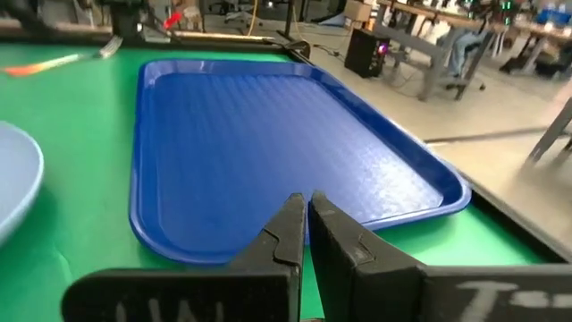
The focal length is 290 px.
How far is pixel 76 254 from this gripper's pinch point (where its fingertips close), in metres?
0.21

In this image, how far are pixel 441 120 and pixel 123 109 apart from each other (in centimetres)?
258.6

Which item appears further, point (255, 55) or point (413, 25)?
point (413, 25)

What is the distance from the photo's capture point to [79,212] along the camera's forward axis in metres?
0.26

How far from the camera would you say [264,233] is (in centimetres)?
7.2

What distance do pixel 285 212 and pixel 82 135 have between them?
343 millimetres

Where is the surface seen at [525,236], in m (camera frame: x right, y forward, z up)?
(0.244, 0.292, -0.077)

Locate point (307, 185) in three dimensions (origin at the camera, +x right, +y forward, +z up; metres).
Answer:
(0.026, 0.327, -0.028)

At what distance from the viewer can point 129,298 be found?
0.116ft

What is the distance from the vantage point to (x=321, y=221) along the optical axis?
0.270ft

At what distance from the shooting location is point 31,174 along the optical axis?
235mm

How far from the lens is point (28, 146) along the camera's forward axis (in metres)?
0.25

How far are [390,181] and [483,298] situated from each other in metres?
0.34

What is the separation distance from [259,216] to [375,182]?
0.15 meters

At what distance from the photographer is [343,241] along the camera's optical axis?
0.07m

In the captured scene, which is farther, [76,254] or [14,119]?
[14,119]

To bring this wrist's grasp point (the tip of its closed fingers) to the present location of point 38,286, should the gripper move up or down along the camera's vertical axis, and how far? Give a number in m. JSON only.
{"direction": "down", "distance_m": 0.070}

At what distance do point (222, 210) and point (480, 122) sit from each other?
9.494 feet

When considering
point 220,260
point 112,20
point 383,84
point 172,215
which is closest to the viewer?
point 220,260

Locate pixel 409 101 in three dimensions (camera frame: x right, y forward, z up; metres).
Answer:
(1.143, 2.639, 0.531)

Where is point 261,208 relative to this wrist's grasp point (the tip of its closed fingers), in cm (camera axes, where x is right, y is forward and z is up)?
(-3.3, 18.1, -3.0)

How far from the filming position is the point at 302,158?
36.7 centimetres

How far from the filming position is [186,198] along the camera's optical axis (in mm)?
286

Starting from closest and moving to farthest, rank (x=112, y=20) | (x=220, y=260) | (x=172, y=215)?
(x=220, y=260) < (x=172, y=215) < (x=112, y=20)

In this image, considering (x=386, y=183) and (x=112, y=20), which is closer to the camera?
(x=386, y=183)

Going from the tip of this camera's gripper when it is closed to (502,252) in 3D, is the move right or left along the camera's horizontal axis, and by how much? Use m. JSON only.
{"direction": "right", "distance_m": 0.203}

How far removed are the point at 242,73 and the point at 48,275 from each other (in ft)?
1.43
